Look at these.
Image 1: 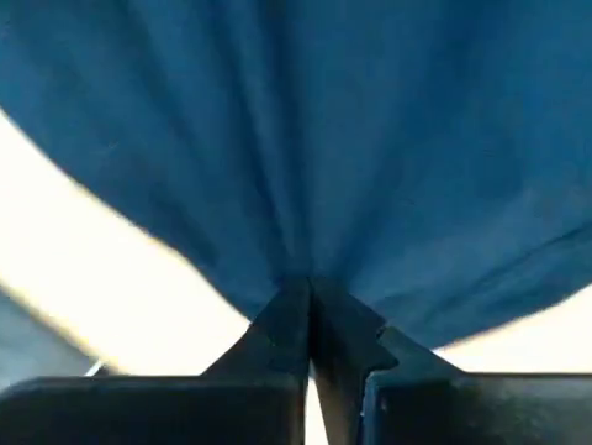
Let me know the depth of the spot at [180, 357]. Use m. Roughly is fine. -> 0.21 metres from the camera.
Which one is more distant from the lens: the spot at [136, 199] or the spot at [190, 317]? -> It would be the spot at [190, 317].
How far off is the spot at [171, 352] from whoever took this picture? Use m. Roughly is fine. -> 0.21 metres.
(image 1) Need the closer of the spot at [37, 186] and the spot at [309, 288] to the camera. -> The spot at [309, 288], I think.
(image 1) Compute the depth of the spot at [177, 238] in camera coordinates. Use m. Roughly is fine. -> About 0.15 metres.
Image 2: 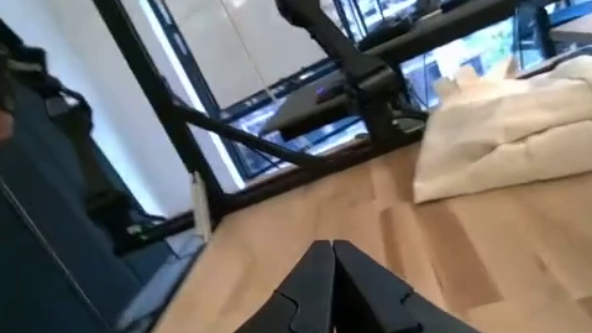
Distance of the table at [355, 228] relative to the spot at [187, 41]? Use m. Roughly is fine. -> 2.96 metres or so.
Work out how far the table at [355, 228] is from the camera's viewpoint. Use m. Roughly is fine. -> 0.53 metres from the camera.
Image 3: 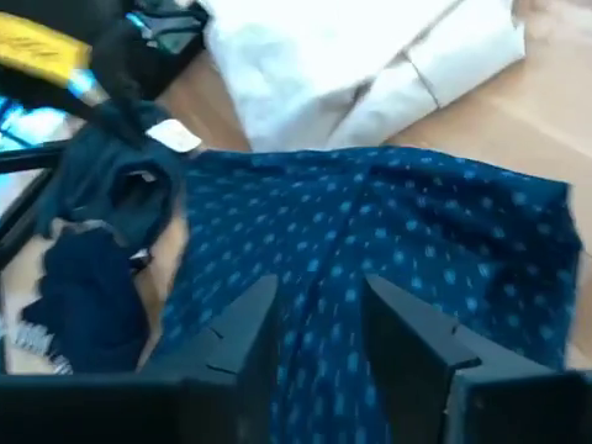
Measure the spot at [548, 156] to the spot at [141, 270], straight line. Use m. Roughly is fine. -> Somewhere around 0.37 metres.
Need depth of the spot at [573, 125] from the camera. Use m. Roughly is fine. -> It's 0.26 metres away.
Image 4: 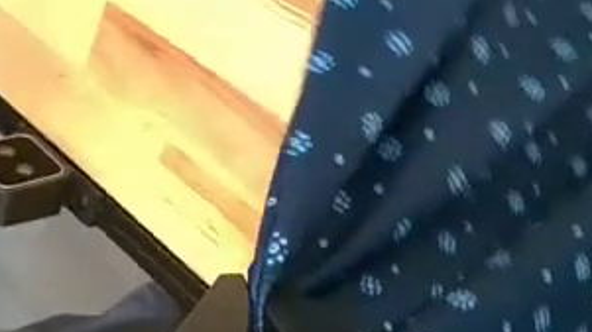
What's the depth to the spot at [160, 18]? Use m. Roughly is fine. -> Close to 0.31 metres.
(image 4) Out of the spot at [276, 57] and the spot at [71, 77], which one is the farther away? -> The spot at [71, 77] is further.
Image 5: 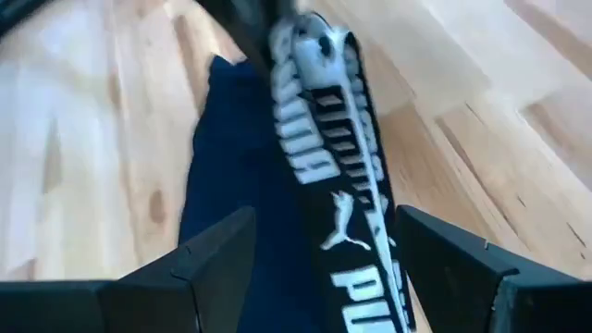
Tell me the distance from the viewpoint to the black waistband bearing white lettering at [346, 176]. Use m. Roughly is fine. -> Somewhere near 0.14 metres.
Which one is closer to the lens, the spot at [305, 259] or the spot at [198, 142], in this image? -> Should be the spot at [305, 259].
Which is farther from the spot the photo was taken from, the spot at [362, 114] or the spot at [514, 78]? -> The spot at [514, 78] is deeper.
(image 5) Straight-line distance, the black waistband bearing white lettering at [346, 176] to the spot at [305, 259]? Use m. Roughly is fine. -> That's roughly 0.09 metres.
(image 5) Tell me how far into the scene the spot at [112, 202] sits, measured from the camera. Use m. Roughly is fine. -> About 0.29 metres from the camera.
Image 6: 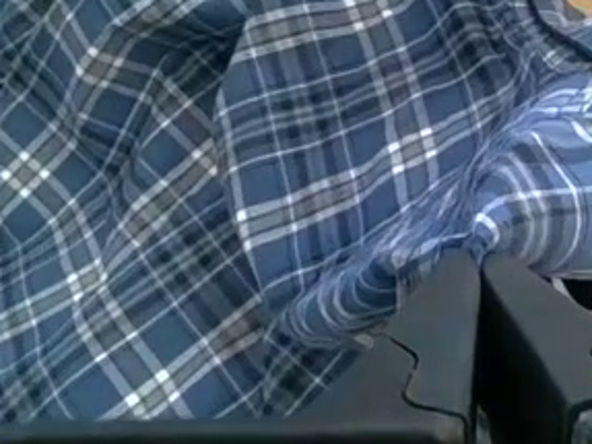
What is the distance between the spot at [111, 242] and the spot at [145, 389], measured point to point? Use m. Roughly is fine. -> I get 0.10 metres.
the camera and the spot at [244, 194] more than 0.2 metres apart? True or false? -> true
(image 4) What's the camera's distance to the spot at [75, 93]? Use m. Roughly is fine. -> Somewhere near 0.35 metres.
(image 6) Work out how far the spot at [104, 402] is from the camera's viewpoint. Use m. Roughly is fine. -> I'd say 0.38 metres.
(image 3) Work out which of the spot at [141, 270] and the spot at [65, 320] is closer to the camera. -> Pretty sure it's the spot at [65, 320].
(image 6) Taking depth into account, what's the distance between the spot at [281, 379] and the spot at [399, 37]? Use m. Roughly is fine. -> Just about 0.20 metres.
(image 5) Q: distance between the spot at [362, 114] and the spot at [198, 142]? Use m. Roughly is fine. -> They're about 0.19 metres apart.
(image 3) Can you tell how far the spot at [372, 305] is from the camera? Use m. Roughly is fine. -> Looks like 0.09 metres.
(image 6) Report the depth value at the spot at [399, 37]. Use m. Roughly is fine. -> I'd say 0.38 metres.
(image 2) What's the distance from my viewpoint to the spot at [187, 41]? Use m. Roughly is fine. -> 3.14 metres from the camera.
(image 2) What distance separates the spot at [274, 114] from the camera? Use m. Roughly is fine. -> Its depth is about 1.37 metres.
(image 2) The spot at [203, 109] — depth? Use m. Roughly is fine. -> Roughly 3.27 metres from the viewpoint.
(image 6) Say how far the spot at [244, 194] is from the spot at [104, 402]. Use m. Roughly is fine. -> Approximately 0.13 metres.
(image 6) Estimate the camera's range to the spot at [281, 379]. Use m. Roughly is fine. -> It's 0.35 metres away.
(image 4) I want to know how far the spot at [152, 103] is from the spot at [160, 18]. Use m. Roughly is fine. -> The distance is about 0.04 metres.
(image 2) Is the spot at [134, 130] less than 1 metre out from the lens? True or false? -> false
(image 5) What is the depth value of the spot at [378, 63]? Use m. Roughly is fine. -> Its depth is about 0.24 metres.
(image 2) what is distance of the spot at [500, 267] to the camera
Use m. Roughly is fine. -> 0.34 metres or so.
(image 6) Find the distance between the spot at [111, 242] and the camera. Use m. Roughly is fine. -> Looks like 0.43 metres.
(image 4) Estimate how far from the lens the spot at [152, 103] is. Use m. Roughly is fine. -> The depth is 0.32 metres.
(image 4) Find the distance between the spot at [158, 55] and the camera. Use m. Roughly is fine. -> 0.31 metres from the camera.
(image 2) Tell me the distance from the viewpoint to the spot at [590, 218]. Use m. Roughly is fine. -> 0.35 metres or so.
